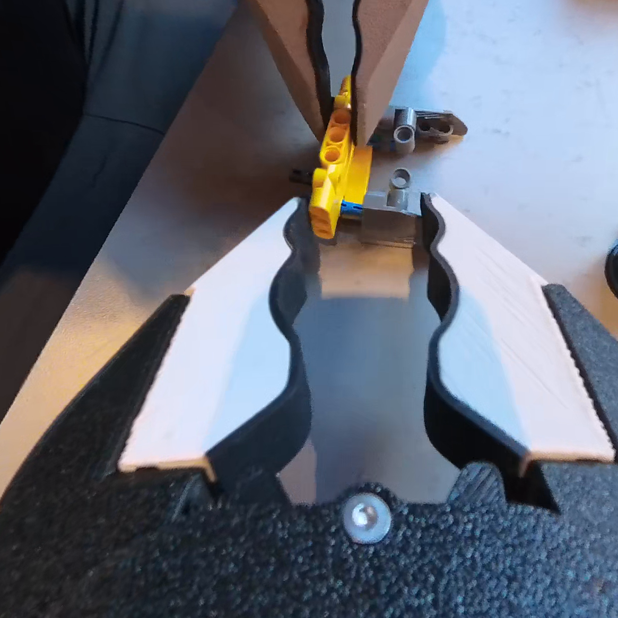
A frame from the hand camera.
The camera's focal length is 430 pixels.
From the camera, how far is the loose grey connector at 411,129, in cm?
15.5
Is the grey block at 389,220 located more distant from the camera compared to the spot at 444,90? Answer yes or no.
no
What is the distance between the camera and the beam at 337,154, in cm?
13.8
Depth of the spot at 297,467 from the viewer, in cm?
15.2
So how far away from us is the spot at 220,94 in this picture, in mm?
183
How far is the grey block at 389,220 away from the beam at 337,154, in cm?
2.9
